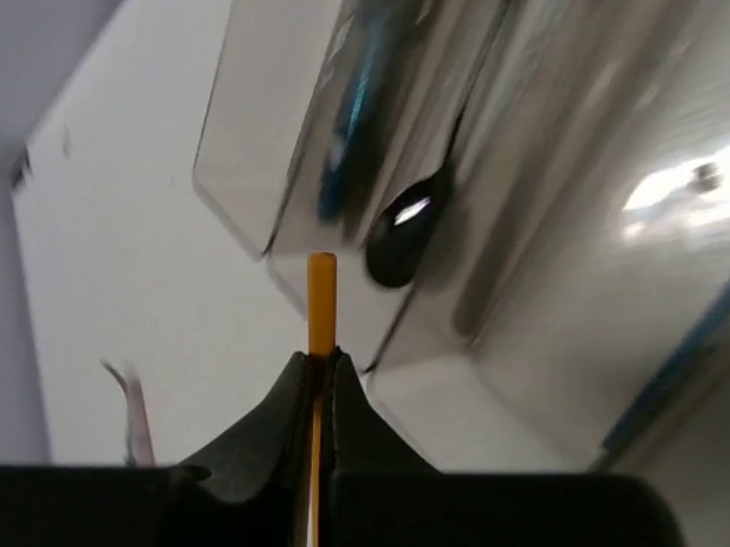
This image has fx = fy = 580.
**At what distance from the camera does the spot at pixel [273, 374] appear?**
about 36.7 cm

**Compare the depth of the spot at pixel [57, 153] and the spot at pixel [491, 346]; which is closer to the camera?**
the spot at pixel [491, 346]

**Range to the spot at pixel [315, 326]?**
about 13.3 cm

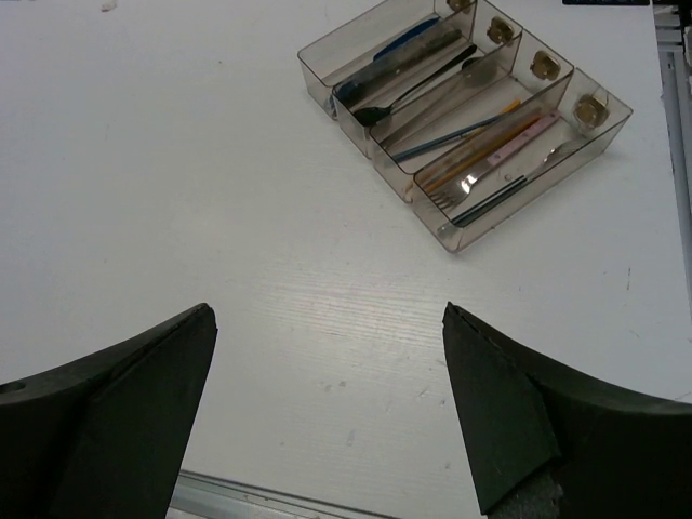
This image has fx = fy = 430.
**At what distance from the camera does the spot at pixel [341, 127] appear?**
about 54.1 cm

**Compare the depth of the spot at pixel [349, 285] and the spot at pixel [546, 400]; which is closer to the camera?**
the spot at pixel [546, 400]

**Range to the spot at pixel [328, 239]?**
about 49.0 cm

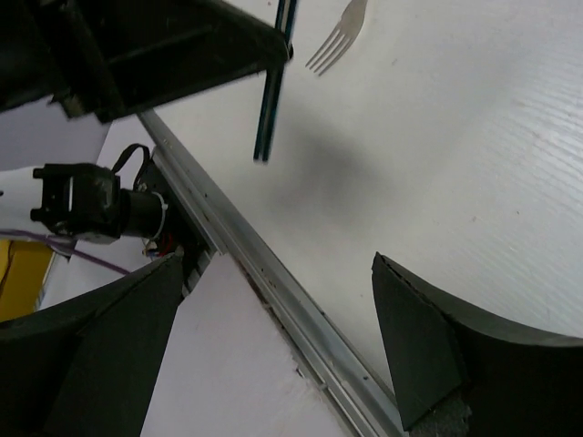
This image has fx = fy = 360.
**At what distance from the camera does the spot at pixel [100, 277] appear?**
about 64.5 cm

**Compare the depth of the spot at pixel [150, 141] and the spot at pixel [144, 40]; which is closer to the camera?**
the spot at pixel [144, 40]

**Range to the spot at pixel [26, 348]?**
about 6.3 cm

